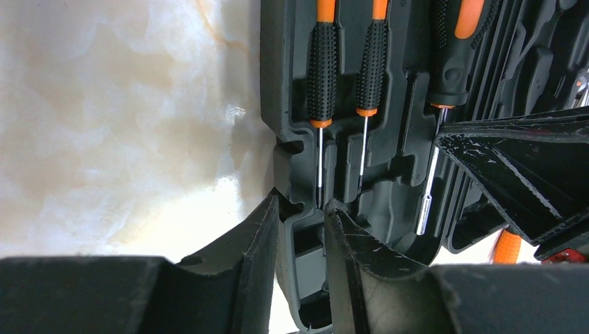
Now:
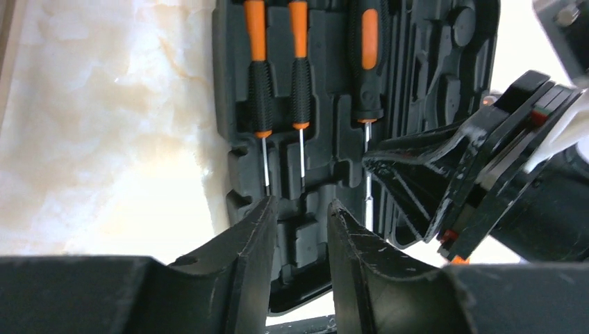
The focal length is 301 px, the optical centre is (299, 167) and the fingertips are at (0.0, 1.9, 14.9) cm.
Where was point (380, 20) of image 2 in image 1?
out of view
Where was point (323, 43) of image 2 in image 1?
[408, 0]
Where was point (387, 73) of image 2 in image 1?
[481, 44]
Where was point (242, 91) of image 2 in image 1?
[300, 65]
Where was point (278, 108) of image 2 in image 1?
[339, 89]
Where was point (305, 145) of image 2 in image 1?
[369, 136]
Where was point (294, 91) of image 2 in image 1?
[364, 66]
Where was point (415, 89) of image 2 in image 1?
[506, 66]
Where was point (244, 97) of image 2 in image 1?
[303, 73]
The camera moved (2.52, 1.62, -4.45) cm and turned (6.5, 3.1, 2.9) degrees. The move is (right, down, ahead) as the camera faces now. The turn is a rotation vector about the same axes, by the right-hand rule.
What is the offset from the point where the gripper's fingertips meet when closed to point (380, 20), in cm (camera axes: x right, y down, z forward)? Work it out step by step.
Match in image 1: out of view, so can't triangulate
Depth by eye ≈ 20.8 cm
Right of the camera = (x - centre x) · depth / focal length = (380 - 299) · 20.8 / 301 = 5.6 cm
Down from the camera = (y - centre y) · depth / focal length = (20 - 167) · 20.8 / 301 = -10.2 cm
Offset = (right, down, depth) - fingertips = (5.6, -10.2, 20.8) - (0.0, 1.9, 14.9) = (5.6, -12.1, 5.9) cm
If I closed now, would that point be between the fingertips? no
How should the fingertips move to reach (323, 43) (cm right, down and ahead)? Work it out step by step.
Match in image 1: (408, 0)
Lens distortion: small
Without the rotation = (408, 0) rotated by (-6.5, -3.1, -2.9) degrees = (378, 40)
Disparity in x = 378 - 323 = 55 px
Pixels from centre = 378 - 299 = 79 px
Depth = (focal length · move right - pixels from centre · move ahead) / disparity = (301 · 2.52 - 79 · (-4.45)) / 55 = (758.52 - (-351.55)) / 55 = 1110.07 / 55 = 20.2 cm
Right of the camera = (x - centre x) · depth / focal length = (323 - 299) · 20.2 / 301 = 1.6 cm
Down from the camera = (y - centre y) · depth / focal length = (43 - 167) · 20.2 / 301 = -8.3 cm
Offset = (right, down, depth) - fingertips = (1.6, -8.3, 20.2) - (0.0, 1.9, 14.9) = (1.6, -10.2, 5.3) cm
If I closed now, would that point be between the fingertips? no
